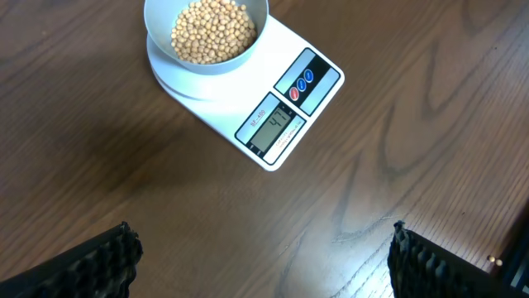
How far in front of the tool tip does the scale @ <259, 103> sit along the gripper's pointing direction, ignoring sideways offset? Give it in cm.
22.8
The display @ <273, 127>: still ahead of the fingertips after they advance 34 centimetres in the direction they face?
no
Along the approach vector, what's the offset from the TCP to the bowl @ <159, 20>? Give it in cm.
22.7
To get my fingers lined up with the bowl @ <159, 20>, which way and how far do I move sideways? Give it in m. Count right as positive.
-0.108
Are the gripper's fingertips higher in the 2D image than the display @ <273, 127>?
no
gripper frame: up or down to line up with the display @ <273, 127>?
down
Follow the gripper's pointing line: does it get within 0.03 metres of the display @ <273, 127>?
no
